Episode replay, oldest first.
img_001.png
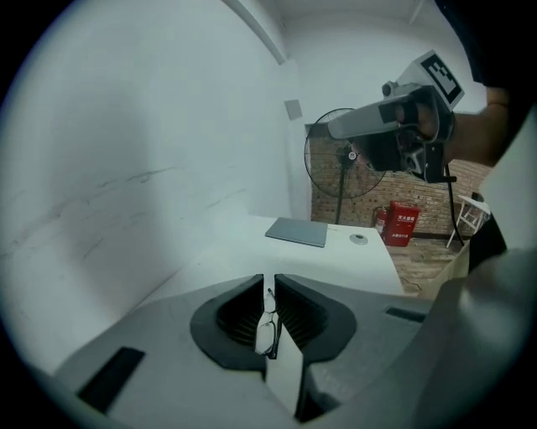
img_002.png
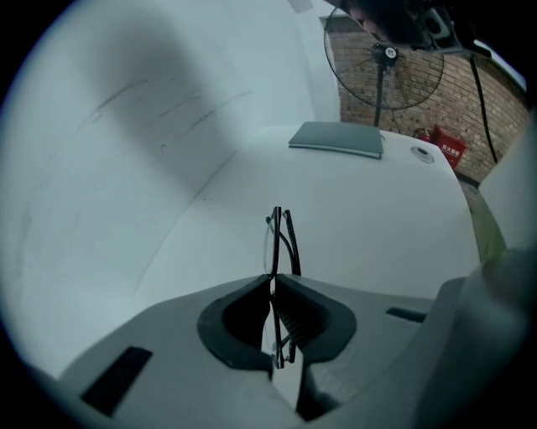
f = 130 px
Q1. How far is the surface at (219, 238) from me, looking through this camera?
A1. 20.1 centimetres

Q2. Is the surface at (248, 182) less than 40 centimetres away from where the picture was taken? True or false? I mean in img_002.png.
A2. True

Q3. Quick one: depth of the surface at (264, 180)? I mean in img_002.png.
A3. 24.7 centimetres

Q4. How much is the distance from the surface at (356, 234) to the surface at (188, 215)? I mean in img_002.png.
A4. 32.1 centimetres

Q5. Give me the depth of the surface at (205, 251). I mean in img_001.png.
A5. 39.8 centimetres

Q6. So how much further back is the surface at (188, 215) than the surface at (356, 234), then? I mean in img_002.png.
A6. 11.5 centimetres

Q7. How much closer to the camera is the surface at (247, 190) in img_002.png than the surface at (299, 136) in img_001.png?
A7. 105.4 centimetres

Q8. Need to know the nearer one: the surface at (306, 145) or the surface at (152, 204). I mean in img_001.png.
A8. The surface at (152, 204)

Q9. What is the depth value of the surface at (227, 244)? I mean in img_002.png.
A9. 19.0 centimetres

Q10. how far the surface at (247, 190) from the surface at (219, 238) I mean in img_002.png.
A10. 10.6 centimetres

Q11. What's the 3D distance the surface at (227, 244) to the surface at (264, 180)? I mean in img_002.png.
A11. 13.9 centimetres

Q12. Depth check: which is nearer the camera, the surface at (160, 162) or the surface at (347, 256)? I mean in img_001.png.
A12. The surface at (160, 162)

